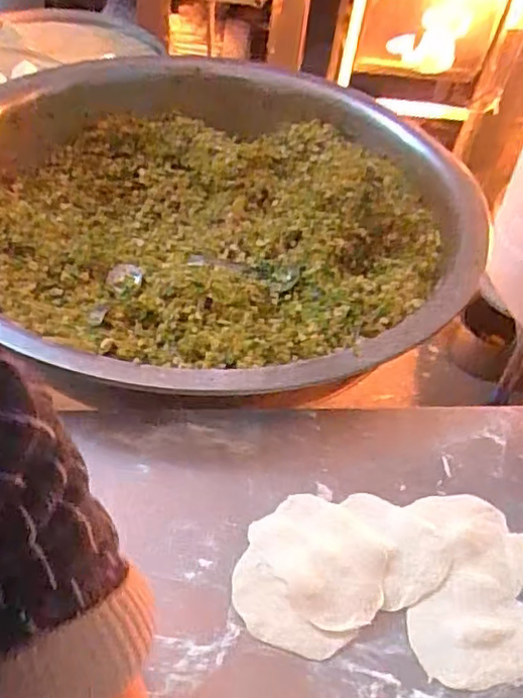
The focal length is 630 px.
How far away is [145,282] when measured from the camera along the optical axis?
85.6cm

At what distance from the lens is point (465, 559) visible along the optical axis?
0.555 metres

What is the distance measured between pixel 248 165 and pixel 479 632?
766 mm

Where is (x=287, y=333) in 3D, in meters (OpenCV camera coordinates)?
(0.029, -0.016, 0.737)

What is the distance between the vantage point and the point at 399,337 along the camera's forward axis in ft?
2.160

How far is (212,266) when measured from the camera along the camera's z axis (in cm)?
87.9

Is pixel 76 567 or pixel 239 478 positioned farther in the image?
pixel 239 478

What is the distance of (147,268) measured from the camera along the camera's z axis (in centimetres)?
88.3

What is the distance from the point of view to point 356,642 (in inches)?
19.35

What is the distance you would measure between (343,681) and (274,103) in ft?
3.116

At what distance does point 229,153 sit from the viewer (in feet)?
3.401

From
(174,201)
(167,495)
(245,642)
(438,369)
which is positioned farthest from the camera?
(438,369)

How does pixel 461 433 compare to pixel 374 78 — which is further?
pixel 374 78

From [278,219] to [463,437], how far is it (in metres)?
0.453

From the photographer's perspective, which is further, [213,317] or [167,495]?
[213,317]

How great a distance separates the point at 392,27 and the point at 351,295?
177.4 cm

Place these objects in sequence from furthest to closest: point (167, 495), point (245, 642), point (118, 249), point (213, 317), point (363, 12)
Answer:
1. point (363, 12)
2. point (118, 249)
3. point (213, 317)
4. point (167, 495)
5. point (245, 642)

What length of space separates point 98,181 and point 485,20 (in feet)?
5.637

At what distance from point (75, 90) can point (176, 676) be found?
916 millimetres

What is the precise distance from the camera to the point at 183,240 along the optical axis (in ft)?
3.167

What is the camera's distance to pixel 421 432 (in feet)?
2.124

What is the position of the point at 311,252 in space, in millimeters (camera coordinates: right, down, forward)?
(68, -132, 917)

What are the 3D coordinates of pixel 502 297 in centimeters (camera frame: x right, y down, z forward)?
(60.5, -12.4, 168.1)
